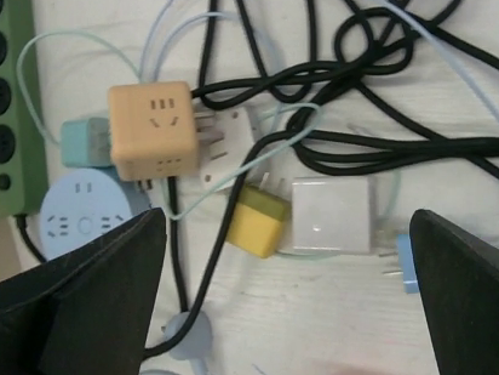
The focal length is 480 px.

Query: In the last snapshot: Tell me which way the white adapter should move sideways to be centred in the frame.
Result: left
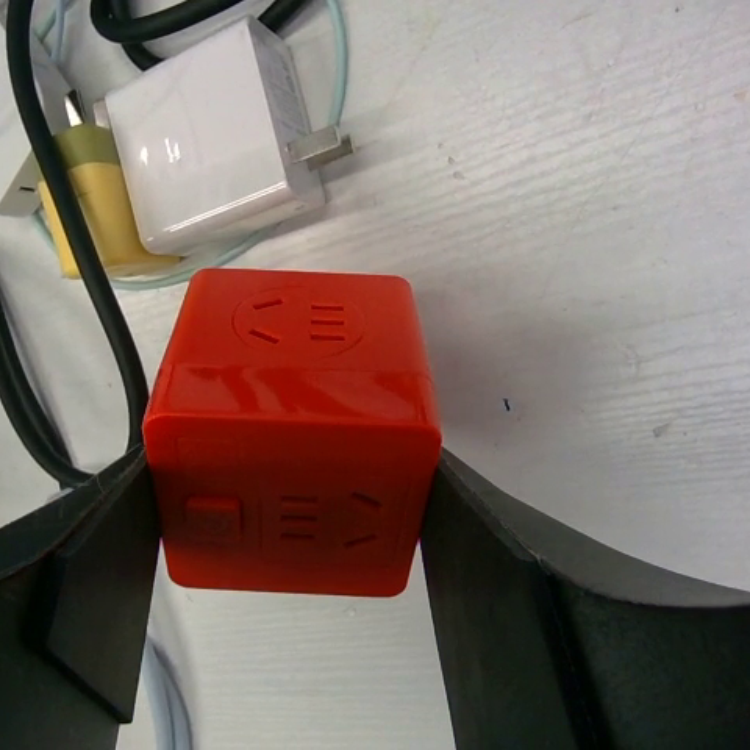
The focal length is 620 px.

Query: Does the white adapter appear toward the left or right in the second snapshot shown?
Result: left
